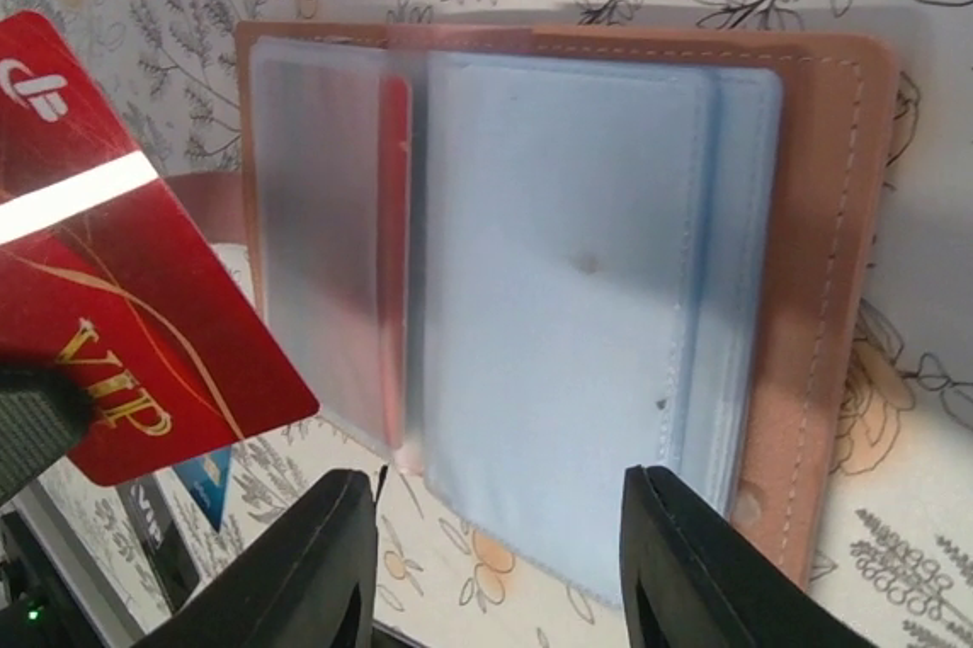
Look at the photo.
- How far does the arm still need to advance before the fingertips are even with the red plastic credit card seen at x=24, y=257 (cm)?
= 3.7
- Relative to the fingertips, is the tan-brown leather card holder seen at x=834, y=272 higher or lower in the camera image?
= higher
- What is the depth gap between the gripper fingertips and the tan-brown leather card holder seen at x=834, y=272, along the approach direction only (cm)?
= 1.9
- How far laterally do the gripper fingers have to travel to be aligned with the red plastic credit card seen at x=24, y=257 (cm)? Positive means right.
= -8.3
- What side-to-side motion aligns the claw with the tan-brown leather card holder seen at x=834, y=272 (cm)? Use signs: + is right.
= 4.5
